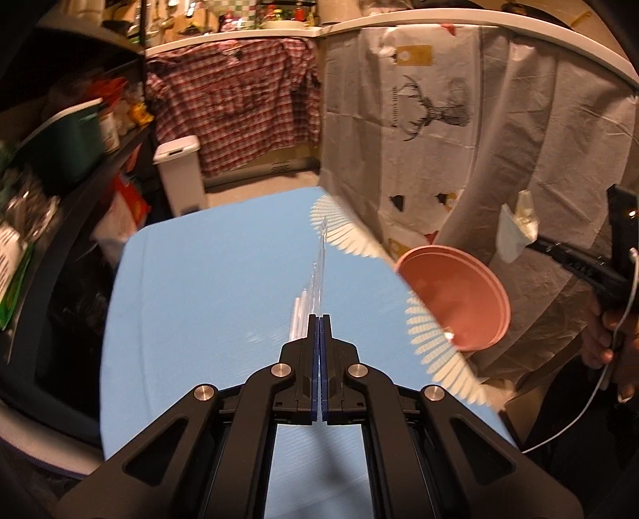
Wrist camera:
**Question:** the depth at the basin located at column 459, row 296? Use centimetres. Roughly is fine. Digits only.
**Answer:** 50

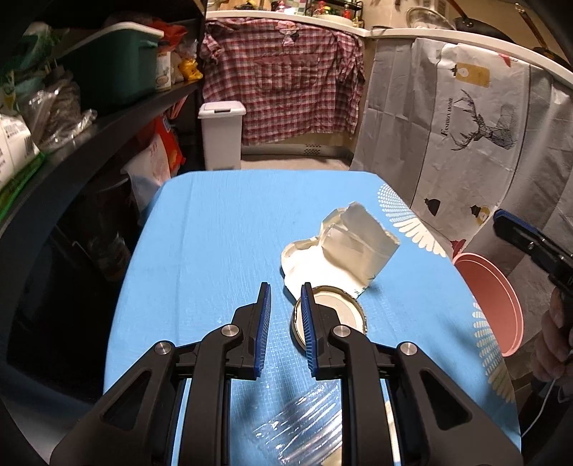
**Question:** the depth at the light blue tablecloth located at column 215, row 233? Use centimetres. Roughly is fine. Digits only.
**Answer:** 28

